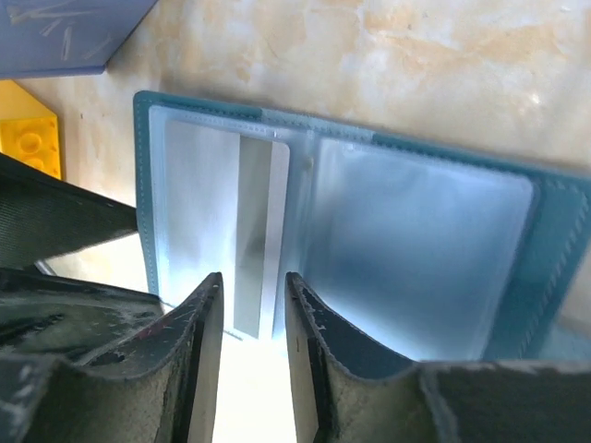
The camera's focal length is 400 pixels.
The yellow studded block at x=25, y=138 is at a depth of 22 cm.
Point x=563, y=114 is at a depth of 10 cm.
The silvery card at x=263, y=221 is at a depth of 15 cm.
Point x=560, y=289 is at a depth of 11 cm.
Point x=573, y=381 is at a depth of 3 cm.
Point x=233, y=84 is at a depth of 15 cm.
